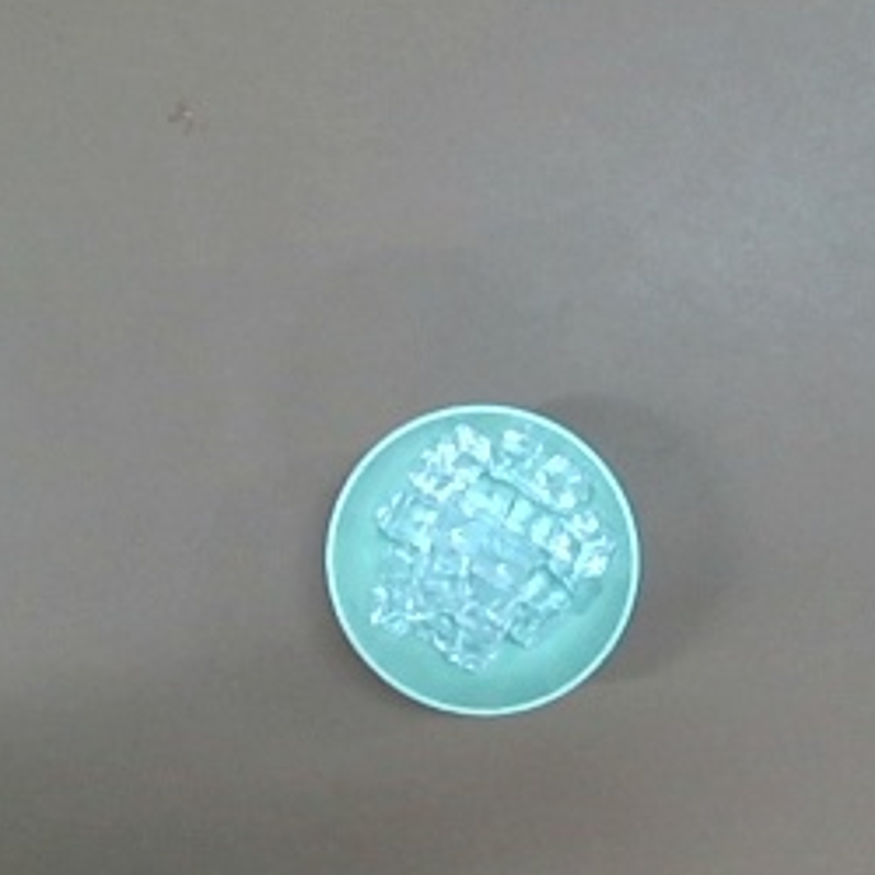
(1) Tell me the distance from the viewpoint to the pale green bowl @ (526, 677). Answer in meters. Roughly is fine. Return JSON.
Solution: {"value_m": 0.61}
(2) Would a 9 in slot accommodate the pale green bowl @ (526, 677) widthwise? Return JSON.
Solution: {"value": true}
